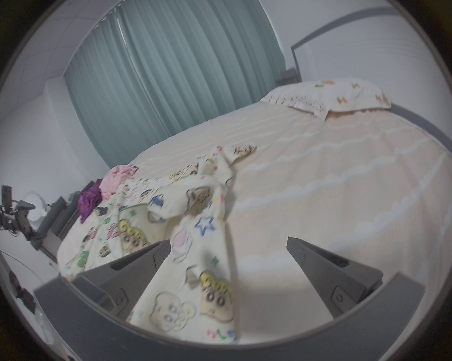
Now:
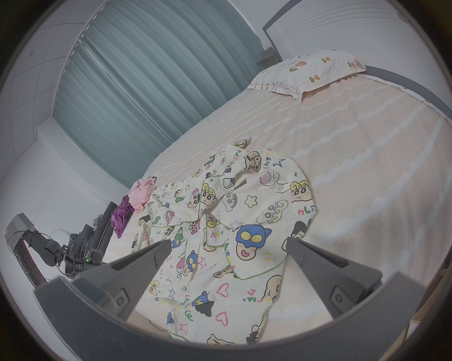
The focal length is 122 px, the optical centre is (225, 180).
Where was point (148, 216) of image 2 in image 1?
[106, 209]
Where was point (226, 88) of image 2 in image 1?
[238, 97]
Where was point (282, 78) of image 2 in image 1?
[304, 93]
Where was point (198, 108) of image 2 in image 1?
[204, 110]
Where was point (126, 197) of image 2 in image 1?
[100, 180]
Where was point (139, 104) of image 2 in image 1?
[147, 89]
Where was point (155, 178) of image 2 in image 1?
[136, 168]
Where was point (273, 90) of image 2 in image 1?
[291, 104]
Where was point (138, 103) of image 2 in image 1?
[147, 87]
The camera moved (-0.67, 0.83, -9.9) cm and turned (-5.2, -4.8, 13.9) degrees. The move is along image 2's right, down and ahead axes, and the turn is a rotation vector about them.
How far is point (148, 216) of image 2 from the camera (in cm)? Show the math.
In image 1: (106, 209)
Lens distortion: too large to triangulate
Estimated depth: about 40.2 cm
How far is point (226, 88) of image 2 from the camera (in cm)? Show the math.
In image 1: (238, 97)
Lens distortion: too large to triangulate
Estimated depth: about 122.1 cm
